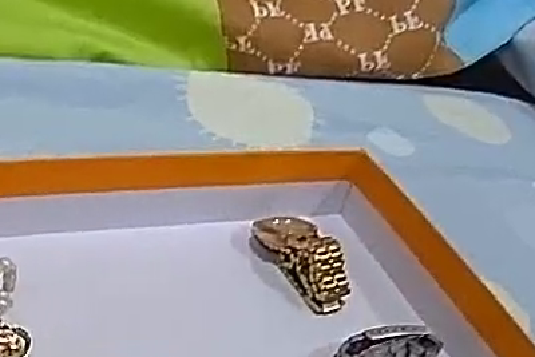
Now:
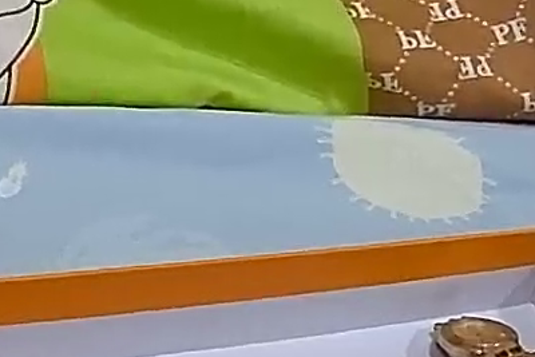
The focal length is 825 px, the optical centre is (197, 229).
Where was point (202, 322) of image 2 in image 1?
[71, 204]
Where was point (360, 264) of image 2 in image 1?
[191, 164]
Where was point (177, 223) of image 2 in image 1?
[58, 143]
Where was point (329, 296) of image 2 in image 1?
[168, 188]
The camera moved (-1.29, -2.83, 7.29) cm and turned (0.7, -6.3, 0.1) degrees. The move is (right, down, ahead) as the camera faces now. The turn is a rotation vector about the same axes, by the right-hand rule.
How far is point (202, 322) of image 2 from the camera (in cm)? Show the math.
Same point in image 1: (71, 204)
Lens distortion: small
With the camera's turn undone = (71, 204) rotated by (-0.7, 6.3, -0.1) degrees = (163, 214)
Parallax in y = 214 - 322 = -108 px
Pixels from centre = 214 - 229 = -15 px
Depth = (focal length * move down - pixels from centre * move ahead) / parallax = (825 * (-2.83) - (-15) * 7.29) / (-108) = (-2334.75 - (-109.35)) / (-108) = -2225.4 / (-108) = 20.6 cm
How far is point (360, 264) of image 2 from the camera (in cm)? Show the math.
Same point in image 1: (191, 164)
Lens distortion: small
With the camera's turn undone = (191, 164) rotated by (-0.7, 6.3, -0.1) degrees = (282, 174)
Parallax in y = 174 - 264 = -90 px
Pixels from centre = 174 - 229 = -55 px
Depth = (focal length * move down - pixels from centre * move ahead) / parallax = (825 * (-2.83) - (-55) * 7.29) / (-90) = (-2334.75 - (-400.95)) / (-90) = -1933.8 / (-90) = 21.5 cm
